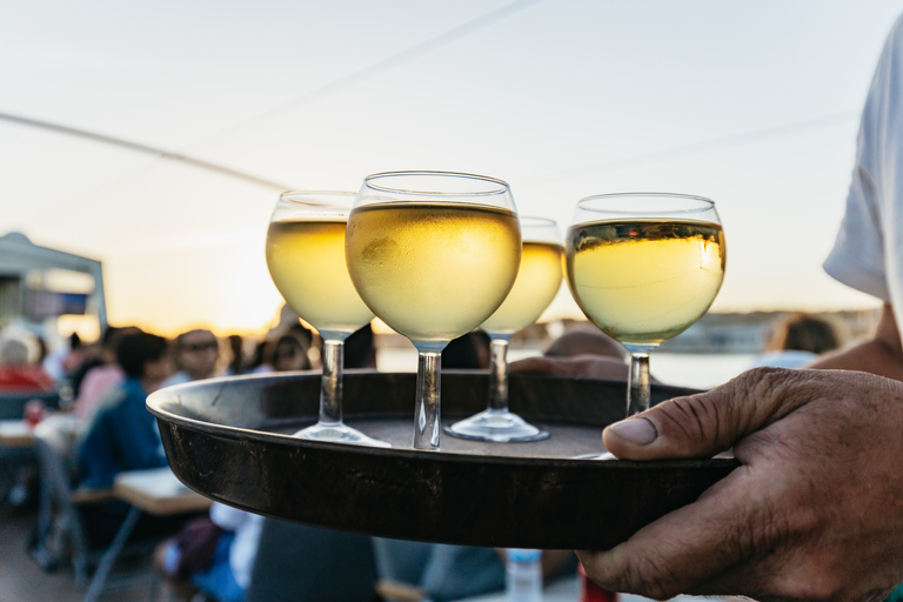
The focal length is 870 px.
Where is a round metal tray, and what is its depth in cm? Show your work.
Location: (410, 479)
Endpoints: (161, 432), (726, 474)
Apparent size = √((726 - 161)² + (474 - 432)²) = 567 px
Real size ≈ 25.1 cm
Depth = focal length · real size / apparent size = 870 · 25.1 / 567 = 38.5 cm
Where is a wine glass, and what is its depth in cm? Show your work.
Location: (433, 263)
Endpoints: (426, 447), (435, 172)
Apparent size = √((435 - 426)² + (447 - 172)²) = 275 px
Real size ≈ 14.5 cm
Depth = focal length · real size / apparent size = 870 · 14.5 / 275 = 45.9 cm
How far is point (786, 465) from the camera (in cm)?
38.7
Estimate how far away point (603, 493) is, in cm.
37.5
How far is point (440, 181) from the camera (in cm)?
47.0
